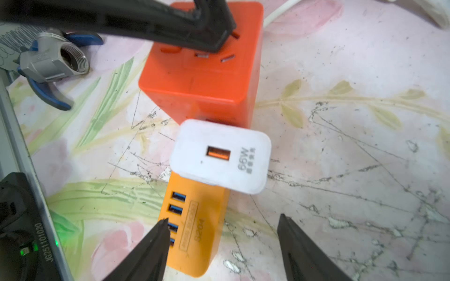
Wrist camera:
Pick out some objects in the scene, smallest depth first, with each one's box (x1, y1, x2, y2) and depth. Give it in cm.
1. red-orange power adapter: [139, 2, 263, 277], 7.9 cm
2. white USB charger: [170, 119, 271, 194], 8.0 cm
3. orange USB power strip: [158, 172, 230, 277], 10.9 cm
4. gray metal pipe fitting: [20, 28, 89, 83], 19.7 cm

